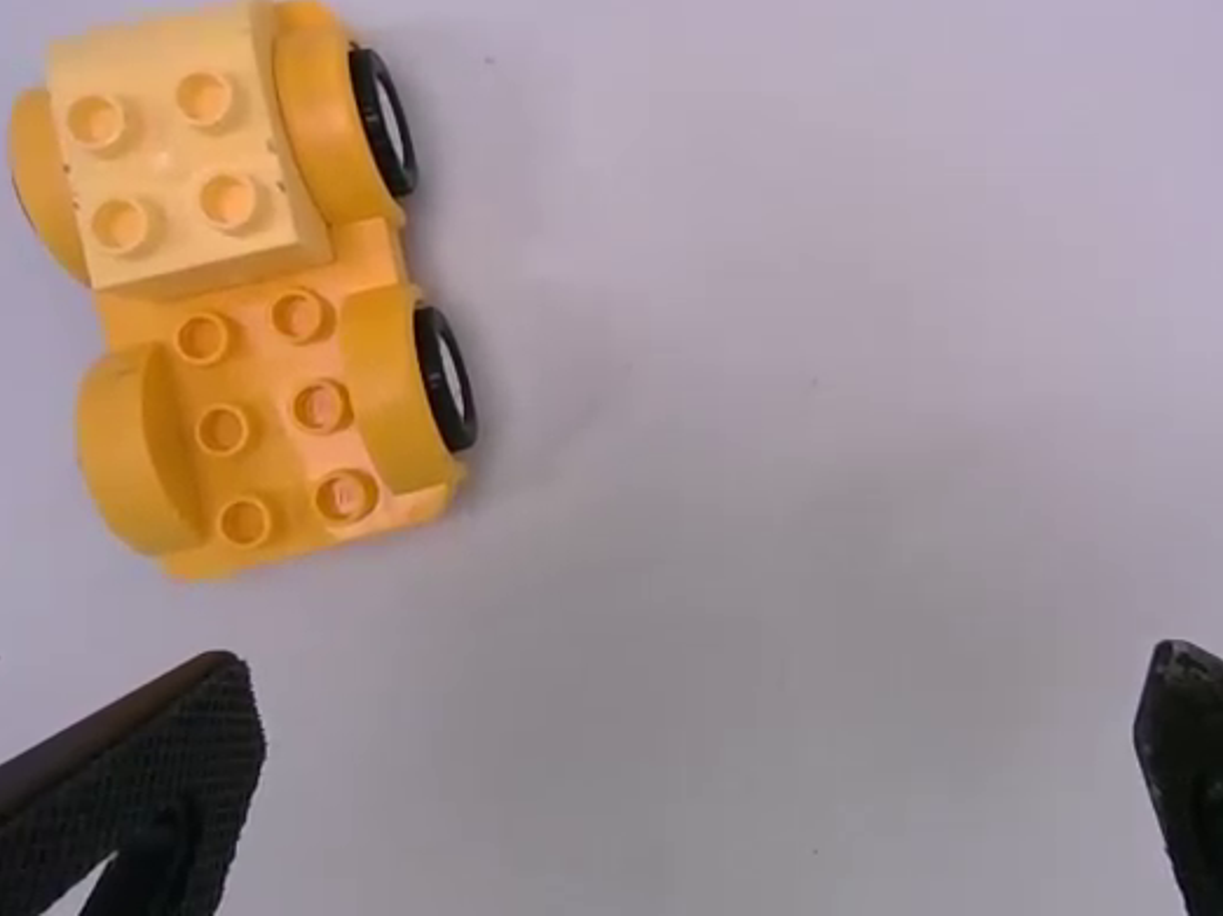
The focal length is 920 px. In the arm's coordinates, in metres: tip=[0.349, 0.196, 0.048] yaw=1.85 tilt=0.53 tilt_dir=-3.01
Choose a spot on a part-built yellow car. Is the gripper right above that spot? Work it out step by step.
Part-built yellow car: pixel (263, 413)
Where the gripper would land: (660, 573)
Offset right in the image ≈ -0.068 m
Offset up in the image ≈ 0.031 m
Image right, in the arm's axes = (cos(yaw), sin(yaw)) = (cos(1.85), sin(1.85)) = (-0.276, 0.961)
Image up, in the arm's axes = (-sin(yaw), cos(yaw)) = (-0.961, -0.276)
Move = offset right * image right + offset up * image up = -0.068 * (-0.276, 0.961) + 0.031 * (-0.961, -0.276) = (-0.011, -0.074) m
Target = tip + move = (0.349, 0.196) + (-0.011, -0.074) = (0.338, 0.122) m
Distance to move = sqrt((-0.011)^2 + (-0.074)^2) = 0.075 m
Lined up (within 0.02 m)? 0.075 >= 0.02, so no
